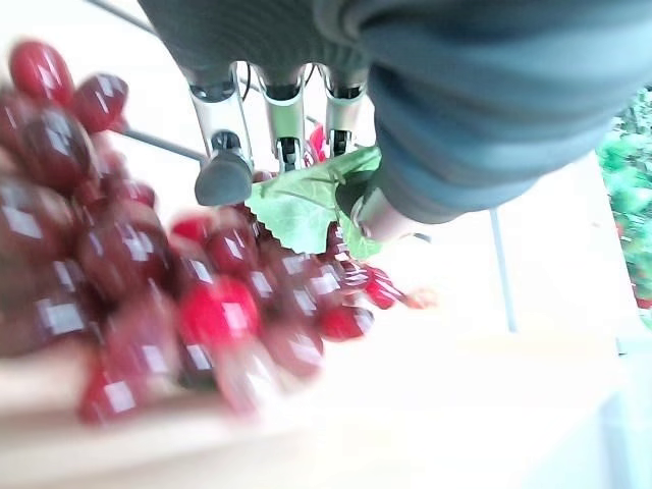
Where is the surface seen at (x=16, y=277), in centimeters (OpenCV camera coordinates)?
(-9.9, 0.5, 10.1)

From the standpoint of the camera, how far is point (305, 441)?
0.137 m

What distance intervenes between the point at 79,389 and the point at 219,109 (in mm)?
103

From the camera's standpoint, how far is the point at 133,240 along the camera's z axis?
11.3cm

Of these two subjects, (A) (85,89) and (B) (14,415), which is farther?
(A) (85,89)

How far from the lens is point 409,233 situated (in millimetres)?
97

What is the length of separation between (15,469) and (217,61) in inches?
5.01

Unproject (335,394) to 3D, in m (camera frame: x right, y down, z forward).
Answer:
(0.002, 0.065, 0.157)

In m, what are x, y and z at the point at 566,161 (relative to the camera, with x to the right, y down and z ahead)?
(0.043, -0.019, 0.059)

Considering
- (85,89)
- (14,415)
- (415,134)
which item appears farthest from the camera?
(85,89)

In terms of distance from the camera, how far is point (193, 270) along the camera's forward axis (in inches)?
4.79

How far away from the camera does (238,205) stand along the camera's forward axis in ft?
0.478

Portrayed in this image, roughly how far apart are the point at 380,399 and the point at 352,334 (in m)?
0.051

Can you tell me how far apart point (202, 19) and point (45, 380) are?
114 mm

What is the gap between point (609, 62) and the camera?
4.3 cm

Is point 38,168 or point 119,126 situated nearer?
point 38,168

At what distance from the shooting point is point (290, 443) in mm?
134

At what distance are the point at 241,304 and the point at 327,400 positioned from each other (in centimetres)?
6.7

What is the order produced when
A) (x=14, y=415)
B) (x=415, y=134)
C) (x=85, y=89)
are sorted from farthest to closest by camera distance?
(x=85, y=89)
(x=14, y=415)
(x=415, y=134)

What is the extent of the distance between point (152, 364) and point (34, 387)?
3.4 cm

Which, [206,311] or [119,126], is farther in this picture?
[119,126]

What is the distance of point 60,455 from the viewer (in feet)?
0.320

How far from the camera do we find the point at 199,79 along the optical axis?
0.096 metres
